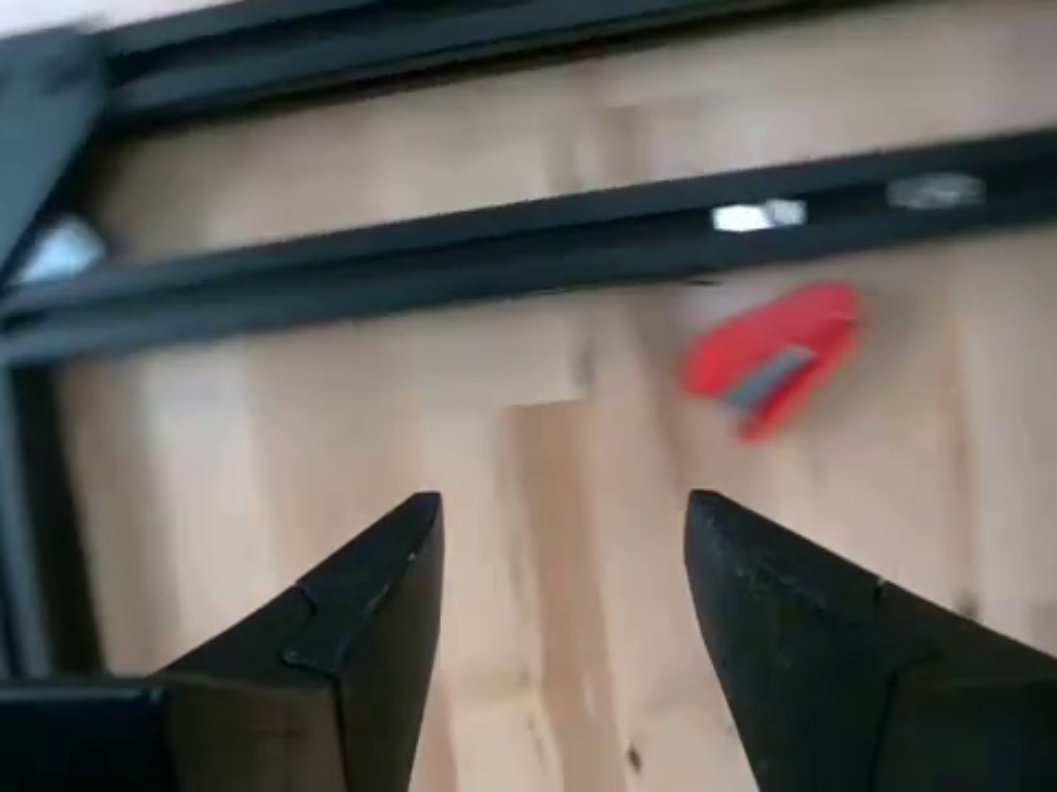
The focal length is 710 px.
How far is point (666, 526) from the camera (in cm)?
18.0
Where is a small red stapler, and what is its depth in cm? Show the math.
Location: (774, 350)
Endpoints: (719, 399), (837, 281)
Span in pixels = √((837 − 719)² + (399 − 281)²) = 167 px
Real span ≈ 3.6 cm
Distance from the camera = focal length × real span / span in pixels = 710 × 3.6 / 167 = 15.3 cm
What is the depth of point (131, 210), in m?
0.185
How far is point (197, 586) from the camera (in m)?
0.198
